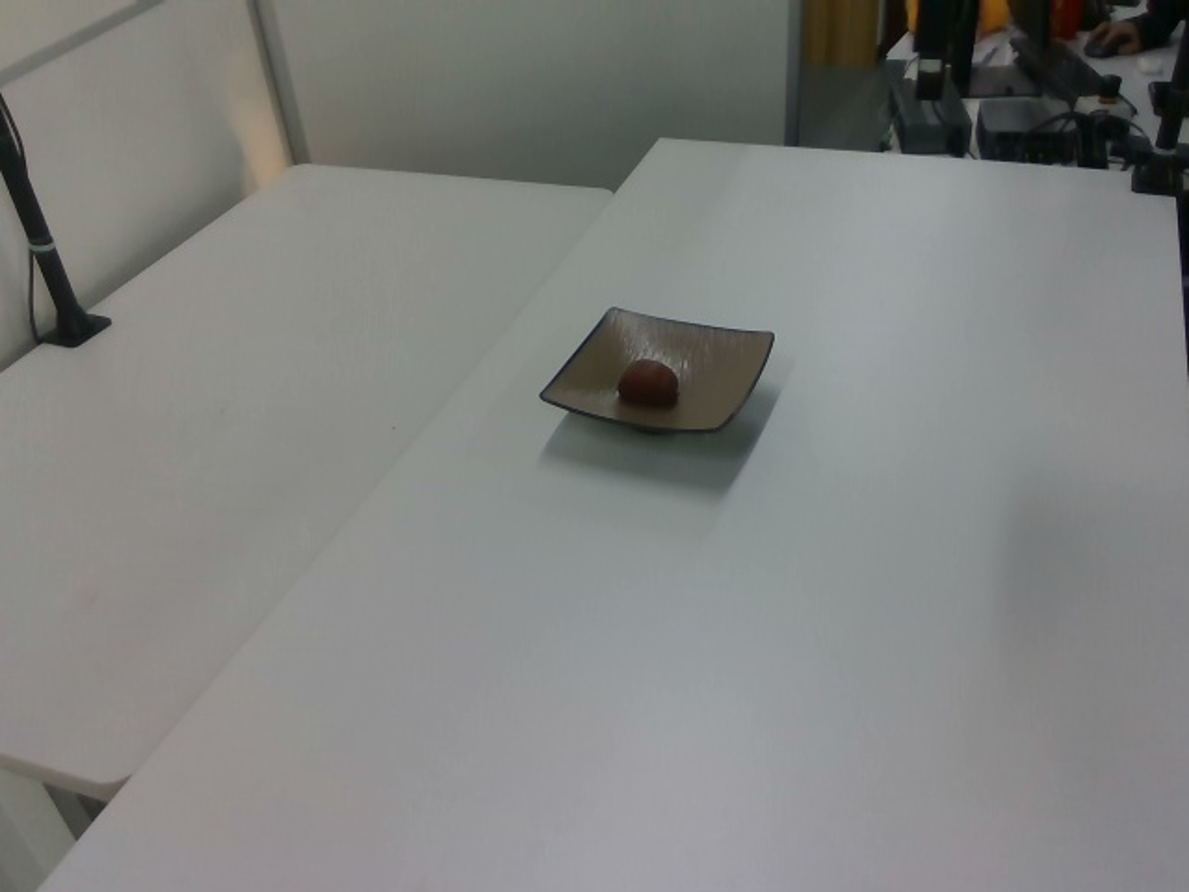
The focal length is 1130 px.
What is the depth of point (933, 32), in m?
0.998
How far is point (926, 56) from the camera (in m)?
0.914
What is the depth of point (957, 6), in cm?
90.6
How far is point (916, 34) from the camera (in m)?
0.893
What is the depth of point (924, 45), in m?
0.895
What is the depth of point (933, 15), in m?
0.882
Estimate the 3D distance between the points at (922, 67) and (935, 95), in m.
0.029
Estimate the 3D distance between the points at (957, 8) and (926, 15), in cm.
4.1
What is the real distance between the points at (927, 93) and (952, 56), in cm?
9.9
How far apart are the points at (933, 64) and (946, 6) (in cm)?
5.2
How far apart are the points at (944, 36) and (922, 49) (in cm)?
1.9
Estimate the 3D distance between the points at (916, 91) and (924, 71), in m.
0.018
